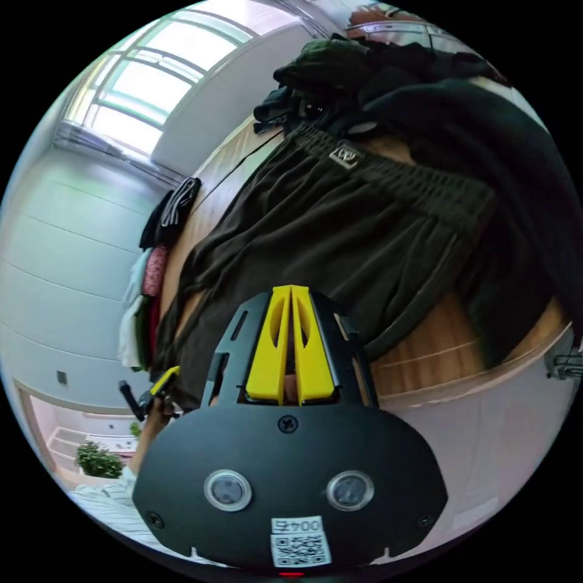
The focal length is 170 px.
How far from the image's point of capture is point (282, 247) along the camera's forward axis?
0.810 feet

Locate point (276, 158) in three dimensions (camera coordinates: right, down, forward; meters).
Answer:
(-0.032, -0.309, 0.304)

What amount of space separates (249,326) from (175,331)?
53.8cm

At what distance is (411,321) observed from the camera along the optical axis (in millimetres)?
133

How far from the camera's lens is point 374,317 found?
15.5cm

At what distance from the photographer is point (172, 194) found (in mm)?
674

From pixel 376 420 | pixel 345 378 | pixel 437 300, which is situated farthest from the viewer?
pixel 437 300

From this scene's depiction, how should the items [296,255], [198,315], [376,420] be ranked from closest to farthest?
[376,420] → [296,255] → [198,315]

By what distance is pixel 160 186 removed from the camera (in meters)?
1.626

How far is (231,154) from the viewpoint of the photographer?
24.53 inches

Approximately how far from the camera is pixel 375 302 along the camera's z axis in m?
0.158

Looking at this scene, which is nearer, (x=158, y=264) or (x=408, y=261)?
(x=408, y=261)

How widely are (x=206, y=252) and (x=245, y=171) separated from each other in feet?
1.010

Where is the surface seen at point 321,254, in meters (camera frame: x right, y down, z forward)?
(0.039, -0.053, 0.206)

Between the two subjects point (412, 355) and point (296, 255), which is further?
point (296, 255)

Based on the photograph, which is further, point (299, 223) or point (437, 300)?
point (299, 223)

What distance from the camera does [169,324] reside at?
48.5 centimetres

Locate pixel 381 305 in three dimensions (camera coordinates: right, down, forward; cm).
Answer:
(9.0, 0.9, 15.3)

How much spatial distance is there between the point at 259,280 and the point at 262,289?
1.8cm

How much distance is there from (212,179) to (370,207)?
0.846 metres

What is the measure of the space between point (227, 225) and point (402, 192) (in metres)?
0.369

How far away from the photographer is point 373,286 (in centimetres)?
16.2

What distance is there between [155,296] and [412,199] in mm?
1073
